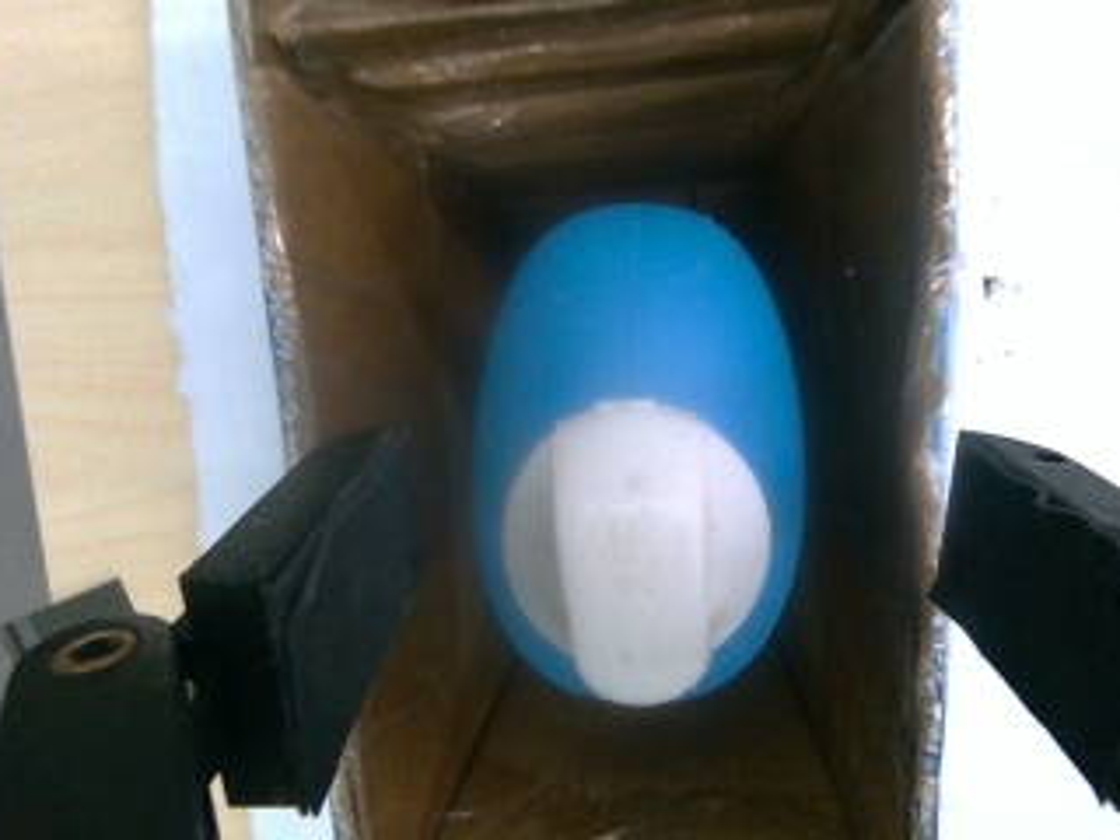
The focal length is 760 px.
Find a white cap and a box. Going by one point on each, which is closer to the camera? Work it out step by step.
White cap: at (638, 512), depth ≈ 8.5 cm
Box: at (456, 117), depth ≈ 17.2 cm
Compare the depths: 8.5 < 17.2
Closer: white cap
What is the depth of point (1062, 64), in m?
0.261
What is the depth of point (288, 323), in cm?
12.0
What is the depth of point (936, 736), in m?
0.118
